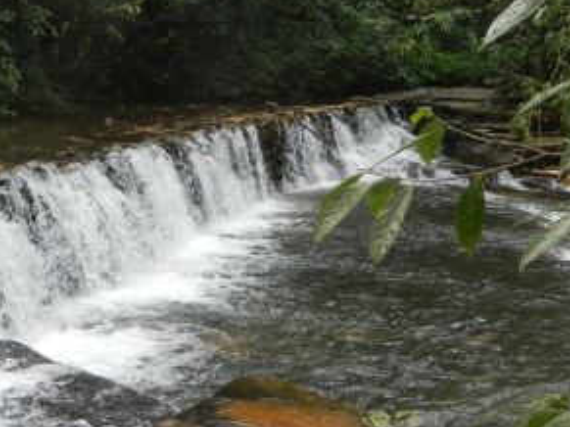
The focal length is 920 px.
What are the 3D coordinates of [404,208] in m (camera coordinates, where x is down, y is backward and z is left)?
(-0.01, -1.08, -0.14)

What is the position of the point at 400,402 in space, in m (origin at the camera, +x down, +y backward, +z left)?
(0.98, -5.00, -0.60)

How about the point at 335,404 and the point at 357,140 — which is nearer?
the point at 335,404

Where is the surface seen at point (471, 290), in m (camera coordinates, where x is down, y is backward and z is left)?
(0.57, -7.12, -1.38)

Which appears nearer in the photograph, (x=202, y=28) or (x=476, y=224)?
(x=476, y=224)

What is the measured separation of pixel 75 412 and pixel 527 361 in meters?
2.70

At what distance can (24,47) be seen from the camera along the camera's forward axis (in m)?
12.1

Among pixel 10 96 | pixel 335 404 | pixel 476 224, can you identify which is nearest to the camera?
pixel 476 224

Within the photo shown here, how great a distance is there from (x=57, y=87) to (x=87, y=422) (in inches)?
362

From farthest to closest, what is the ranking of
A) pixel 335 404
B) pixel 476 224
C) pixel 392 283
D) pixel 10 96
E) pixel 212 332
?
pixel 10 96
pixel 392 283
pixel 212 332
pixel 335 404
pixel 476 224

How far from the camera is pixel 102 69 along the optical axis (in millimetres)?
13665

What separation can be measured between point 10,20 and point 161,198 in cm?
413

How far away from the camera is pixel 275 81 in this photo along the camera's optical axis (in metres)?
15.0

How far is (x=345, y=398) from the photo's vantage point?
5012 millimetres

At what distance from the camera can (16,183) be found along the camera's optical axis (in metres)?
7.09

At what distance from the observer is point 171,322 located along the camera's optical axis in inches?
250

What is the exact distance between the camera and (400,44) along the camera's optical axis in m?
15.3

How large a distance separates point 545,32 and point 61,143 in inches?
294

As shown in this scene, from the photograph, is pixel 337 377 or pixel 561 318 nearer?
pixel 337 377

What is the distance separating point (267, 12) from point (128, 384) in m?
10.3

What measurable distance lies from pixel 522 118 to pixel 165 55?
13278 millimetres

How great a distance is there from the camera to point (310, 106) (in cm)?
1341

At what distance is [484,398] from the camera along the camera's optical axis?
504 centimetres
